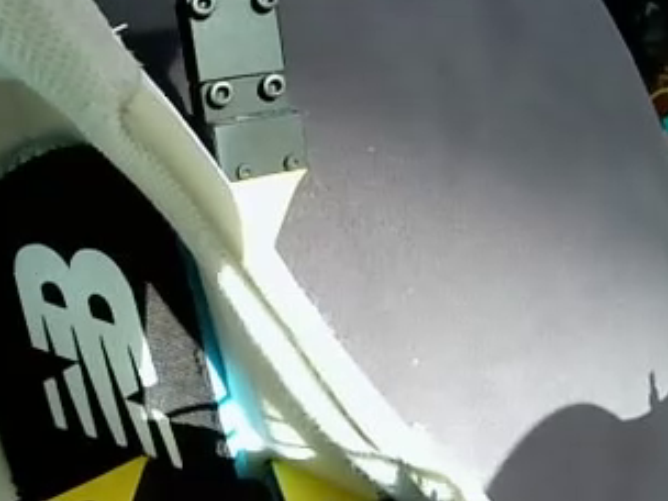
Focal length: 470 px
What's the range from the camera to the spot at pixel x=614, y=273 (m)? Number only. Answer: 0.212
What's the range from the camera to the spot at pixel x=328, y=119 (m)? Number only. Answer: 0.168
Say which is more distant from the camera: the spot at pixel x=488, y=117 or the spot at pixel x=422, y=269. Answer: spot at pixel x=488, y=117
